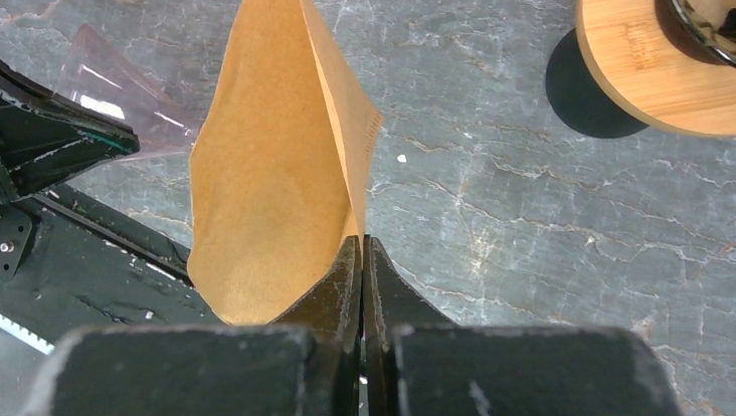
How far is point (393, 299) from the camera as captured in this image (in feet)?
0.298

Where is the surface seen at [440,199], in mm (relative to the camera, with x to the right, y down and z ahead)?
(58, -7, 348)

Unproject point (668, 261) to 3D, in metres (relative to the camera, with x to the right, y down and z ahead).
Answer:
(0.223, 0.040, 0.321)

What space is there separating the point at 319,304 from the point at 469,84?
29.2cm

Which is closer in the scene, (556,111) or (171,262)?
(556,111)

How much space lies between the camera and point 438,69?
34.4 cm

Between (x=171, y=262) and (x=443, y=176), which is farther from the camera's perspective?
(x=171, y=262)

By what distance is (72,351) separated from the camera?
0.033 meters

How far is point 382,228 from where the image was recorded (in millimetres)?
357

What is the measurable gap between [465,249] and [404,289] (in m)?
0.259

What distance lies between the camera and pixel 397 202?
1.160 feet

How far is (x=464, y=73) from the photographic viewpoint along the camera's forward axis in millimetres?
340

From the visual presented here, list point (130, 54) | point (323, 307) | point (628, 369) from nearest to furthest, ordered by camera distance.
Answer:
point (628, 369) → point (323, 307) → point (130, 54)

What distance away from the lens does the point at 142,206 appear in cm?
39.4

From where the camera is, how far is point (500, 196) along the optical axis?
13.37 inches

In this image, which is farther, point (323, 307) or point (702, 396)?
point (702, 396)

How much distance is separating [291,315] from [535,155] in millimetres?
295

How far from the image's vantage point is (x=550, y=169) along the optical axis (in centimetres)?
33.2

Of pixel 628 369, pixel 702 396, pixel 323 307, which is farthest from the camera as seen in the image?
pixel 702 396

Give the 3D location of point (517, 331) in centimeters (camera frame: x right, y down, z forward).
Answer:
(1.2, 1.0, 3.4)

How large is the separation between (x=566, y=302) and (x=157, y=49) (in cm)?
40.9

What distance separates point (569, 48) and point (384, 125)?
5.77 inches

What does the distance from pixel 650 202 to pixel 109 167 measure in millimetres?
459
